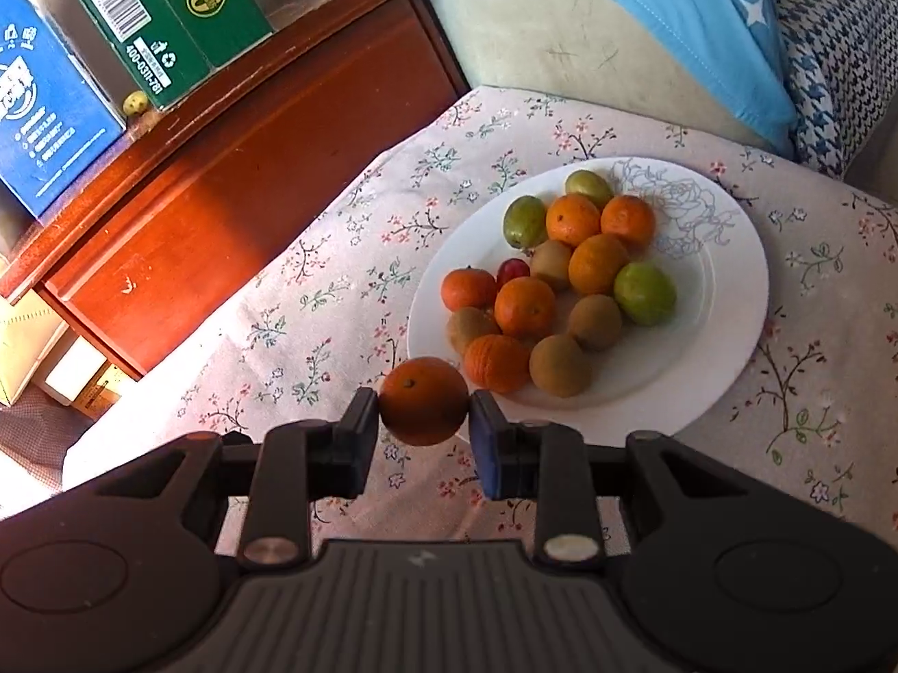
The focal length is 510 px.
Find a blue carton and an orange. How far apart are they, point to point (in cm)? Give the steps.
Blue carton: at (7, 75), depth: about 33.6 cm
Orange: at (524, 310), depth: about 25.2 cm
Offset in the image plane: about 49.3 cm
Depth offset = 33.6 - 25.2 = 8.4 cm
Straight-line distance = sqrt(offset in the image plane^2 + depth offset^2) = sqrt(49.3^2 + 8.4^2) = 50.0 cm
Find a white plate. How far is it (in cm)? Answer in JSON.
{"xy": [661, 378], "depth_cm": 21.3}
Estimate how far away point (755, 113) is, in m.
0.261
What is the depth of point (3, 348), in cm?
41.1
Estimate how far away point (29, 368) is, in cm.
44.6
